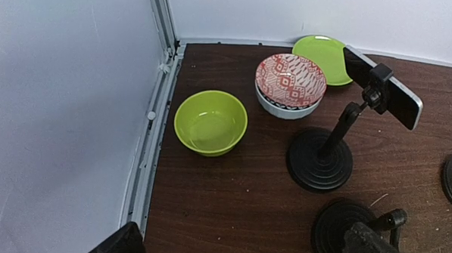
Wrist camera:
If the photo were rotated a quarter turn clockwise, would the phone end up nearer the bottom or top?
bottom
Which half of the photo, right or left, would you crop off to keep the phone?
left
